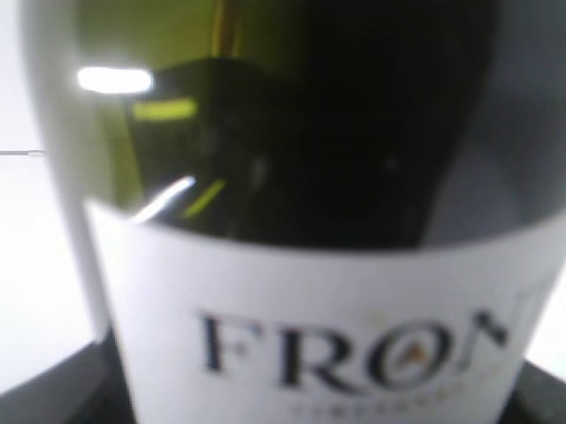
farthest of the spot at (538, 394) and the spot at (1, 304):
The spot at (1, 304).
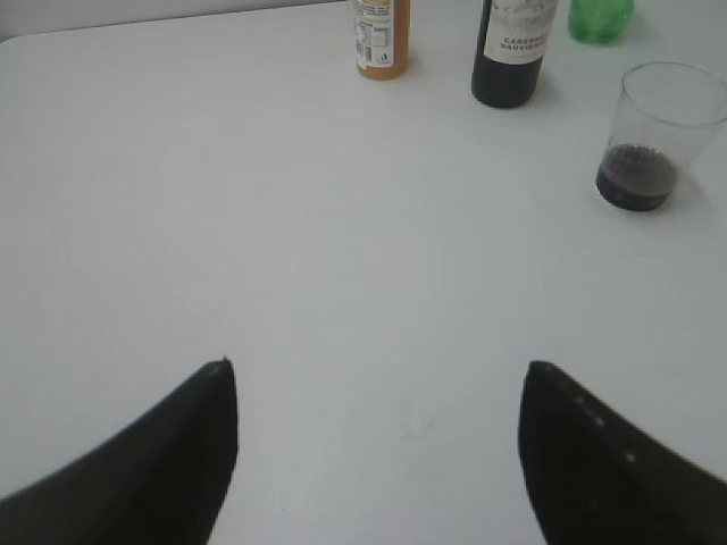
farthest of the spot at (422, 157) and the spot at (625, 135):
The spot at (422, 157).
